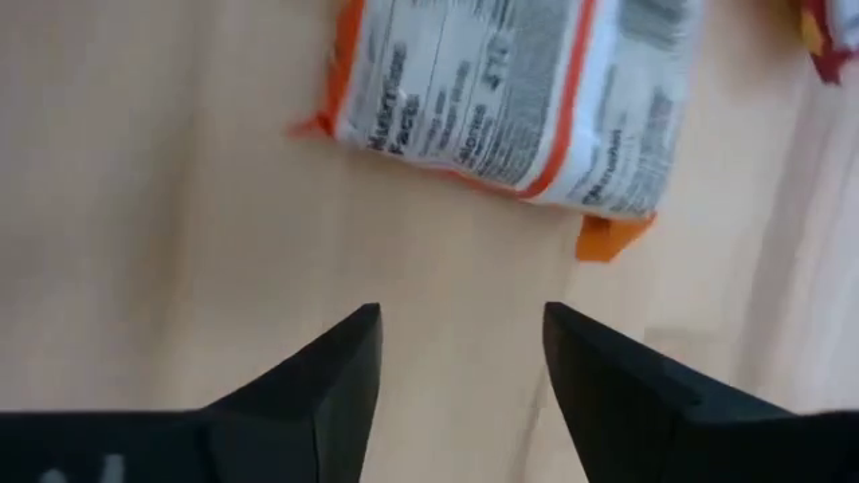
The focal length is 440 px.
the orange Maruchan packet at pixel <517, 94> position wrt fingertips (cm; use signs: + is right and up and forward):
1.3, 5.3, 2.1
